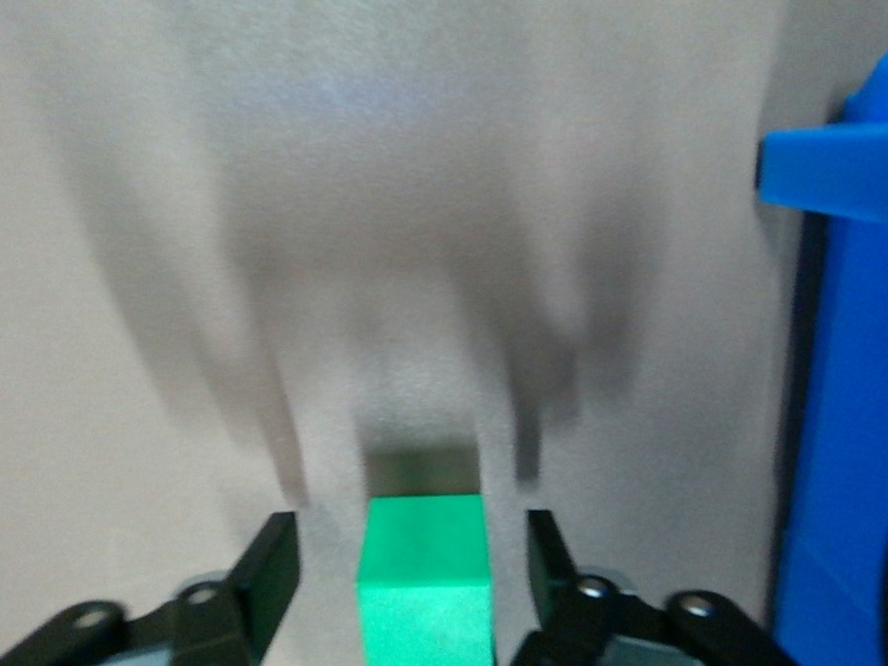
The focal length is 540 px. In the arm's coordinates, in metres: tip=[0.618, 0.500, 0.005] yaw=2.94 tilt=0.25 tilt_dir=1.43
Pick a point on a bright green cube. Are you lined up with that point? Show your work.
Bright green cube: pixel (423, 576)
Going straight down, the gripper lands at: (412, 530)
Gap right in the picture ≈ 0.005 m
Gap up in the picture ≈ 0.011 m (measured parallel to the ground, though from here the point appears below the landing spot)
Picture right, in the arm's axes = (cos(yaw), sin(yaw)) = (cos(2.94), sin(2.94)) = (-0.980, 0.200)
Picture up, in the arm's axes = (-sin(yaw), cos(yaw)) = (-0.200, -0.980)
Move = gap right × picture right + gap up × picture up = 0.005 × (-0.980, 0.200) + 0.011 × (-0.200, -0.980) = (-0.007, -0.010) m
Goal = tip + move = (0.618, 0.500) + (-0.007, -0.010) = (0.611, 0.490) m
Length of the move = √((-0.007)² + (-0.010)²) = 0.012 m
Lined up (within 0.02 m)? 0.012 < 0.02, so yes
